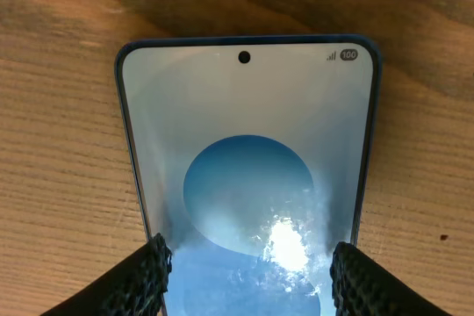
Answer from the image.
**Question:** Say whether the phone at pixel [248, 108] is less than 80 millimetres from the pincer tips. (Y/N)
**Answer:** Y

